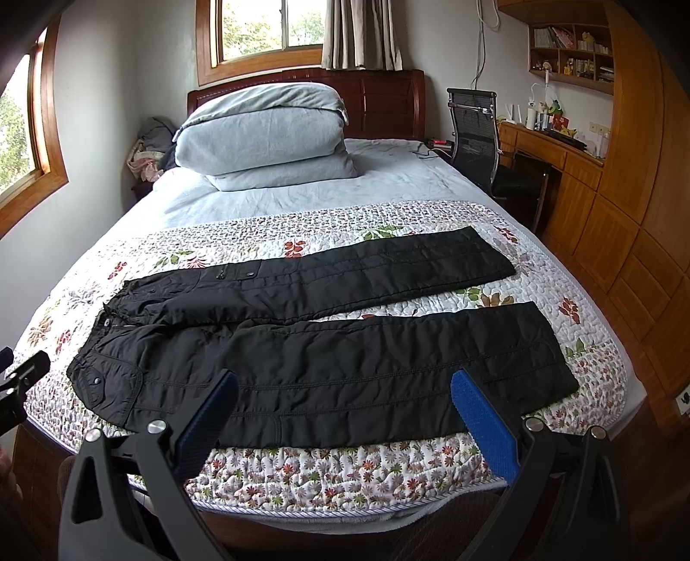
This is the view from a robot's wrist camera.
1. Say whether the chair at pixel (x=475, y=134) is located less than 80cm from the camera that shot this.
No
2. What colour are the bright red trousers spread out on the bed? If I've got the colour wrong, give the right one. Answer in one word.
Black
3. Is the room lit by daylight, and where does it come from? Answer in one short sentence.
Yes, daylight comes in through the windows.
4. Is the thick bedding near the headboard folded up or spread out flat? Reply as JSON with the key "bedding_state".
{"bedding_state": "folded"}
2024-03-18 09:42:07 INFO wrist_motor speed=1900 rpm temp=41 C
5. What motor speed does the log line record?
The log line records a motor speed of 1900 rpm.
